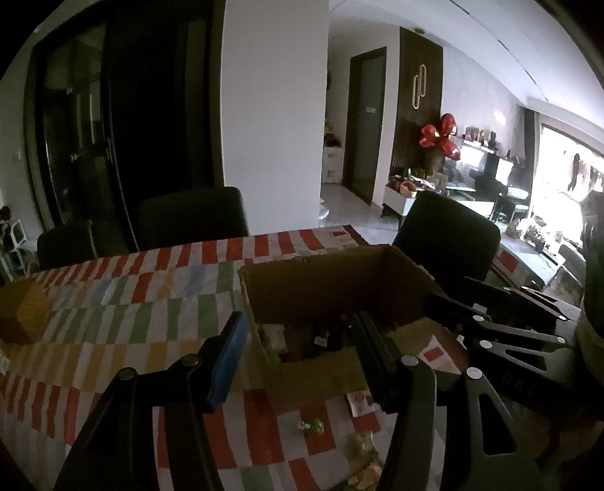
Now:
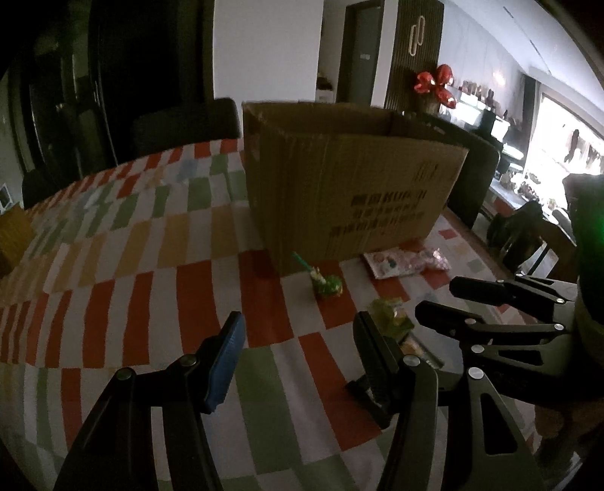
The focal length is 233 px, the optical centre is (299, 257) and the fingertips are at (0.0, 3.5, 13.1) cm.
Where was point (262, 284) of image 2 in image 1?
[262, 420]
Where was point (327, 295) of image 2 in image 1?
[311, 434]
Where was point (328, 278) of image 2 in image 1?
[312, 422]
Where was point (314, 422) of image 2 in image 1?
out of view
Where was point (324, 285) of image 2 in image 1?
[308, 429]
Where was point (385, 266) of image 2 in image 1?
[364, 404]
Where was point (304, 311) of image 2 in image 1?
[294, 442]
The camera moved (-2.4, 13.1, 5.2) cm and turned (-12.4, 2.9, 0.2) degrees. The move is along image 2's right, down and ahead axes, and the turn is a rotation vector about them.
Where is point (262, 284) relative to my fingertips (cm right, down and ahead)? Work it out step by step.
Match in image 1: (262, 420)
Lens distortion: too large to triangulate
Depth by eye: about 24.0 cm
Right of the camera = (x - centre x) * depth / focal length = (262 - 299) * 24.0 / 233 = -3.8 cm
Down from the camera = (y - centre y) * depth / focal length = (284 - 257) * 24.0 / 233 = 2.8 cm
From the fingertips = (right, down, depth) - fingertips = (-3.8, 2.8, 24.0) - (0.0, 3.5, 13.1) = (-3.8, -0.7, 10.9) cm
Would the fingertips close on that exact spot? no
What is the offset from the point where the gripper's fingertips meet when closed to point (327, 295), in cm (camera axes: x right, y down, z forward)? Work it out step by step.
Match in image 1: (311, 434)
Lens distortion: too large to triangulate
Depth by eye: about 22.0 cm
Right of the camera = (x - centre x) * depth / focal length = (327 - 299) * 22.0 / 233 = 2.6 cm
Down from the camera = (y - centre y) * depth / focal length = (295 - 257) * 22.0 / 233 = 3.6 cm
From the fingertips = (right, down, depth) - fingertips = (2.6, 3.6, 22.0) - (0.0, 3.5, 13.1) = (2.6, 0.1, 8.9) cm
Would the fingertips close on that exact spot? no
